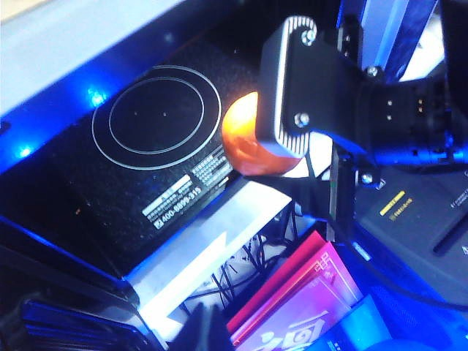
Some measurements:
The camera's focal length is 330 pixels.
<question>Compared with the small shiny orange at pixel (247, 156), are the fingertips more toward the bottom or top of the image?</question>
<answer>Bottom.</answer>
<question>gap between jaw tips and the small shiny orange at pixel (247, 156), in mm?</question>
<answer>Roughly 178 millimeters.</answer>
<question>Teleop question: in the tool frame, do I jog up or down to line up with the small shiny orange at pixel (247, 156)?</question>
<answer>Down.</answer>
